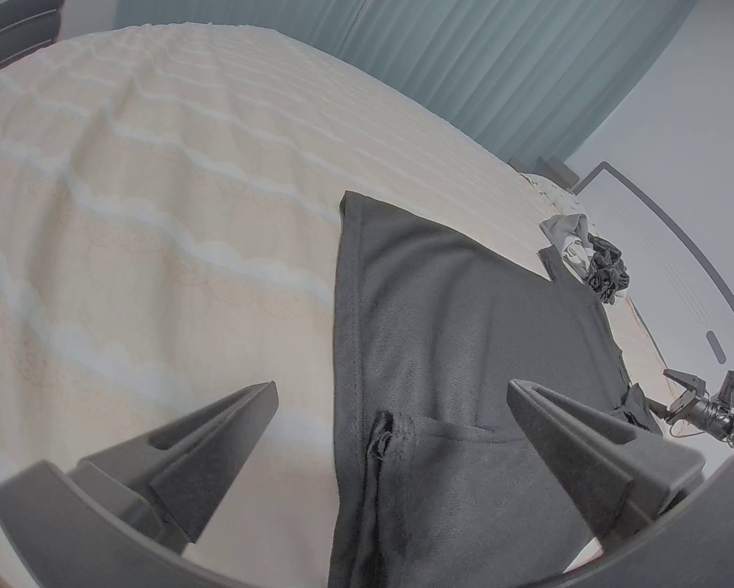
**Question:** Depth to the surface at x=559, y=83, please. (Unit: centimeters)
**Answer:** Depth: 95.6 centimeters.

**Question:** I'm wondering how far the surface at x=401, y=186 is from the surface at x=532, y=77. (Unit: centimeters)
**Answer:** ~164.7 centimeters

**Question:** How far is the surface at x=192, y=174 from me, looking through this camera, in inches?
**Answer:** Close to 5.9 inches.

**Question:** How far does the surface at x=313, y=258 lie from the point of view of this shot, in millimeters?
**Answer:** Estimated at 165 millimeters.

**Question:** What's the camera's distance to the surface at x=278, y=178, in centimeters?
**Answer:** Roughly 19.1 centimeters from the viewpoint.

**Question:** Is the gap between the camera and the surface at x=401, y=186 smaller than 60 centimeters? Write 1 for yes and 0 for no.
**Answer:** 1

